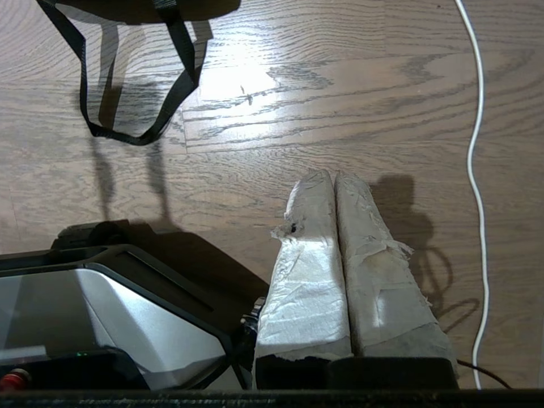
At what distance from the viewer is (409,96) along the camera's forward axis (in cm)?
56.1

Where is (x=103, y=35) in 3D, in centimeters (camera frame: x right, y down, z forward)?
(-25.8, -26.1, 58.6)

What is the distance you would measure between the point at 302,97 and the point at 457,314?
46.3 centimetres

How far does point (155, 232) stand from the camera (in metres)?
0.64

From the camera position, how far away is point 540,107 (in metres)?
0.55

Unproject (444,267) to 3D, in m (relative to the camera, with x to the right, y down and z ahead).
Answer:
(0.298, 0.110, 0.606)

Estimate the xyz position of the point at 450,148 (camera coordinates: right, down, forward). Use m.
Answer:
(0.290, -0.090, 0.569)

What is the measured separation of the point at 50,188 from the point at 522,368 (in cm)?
89.2

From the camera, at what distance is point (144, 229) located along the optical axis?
2.104 feet

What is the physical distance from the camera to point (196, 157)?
611 mm

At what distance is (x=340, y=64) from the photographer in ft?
1.84

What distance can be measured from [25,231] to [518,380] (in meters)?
0.92

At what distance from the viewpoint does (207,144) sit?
605 millimetres

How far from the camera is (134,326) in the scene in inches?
16.98

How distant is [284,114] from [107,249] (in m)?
0.32

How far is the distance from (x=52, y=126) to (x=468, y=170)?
68.3cm

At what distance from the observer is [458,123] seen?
0.56 m

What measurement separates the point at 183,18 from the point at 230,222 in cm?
32.7
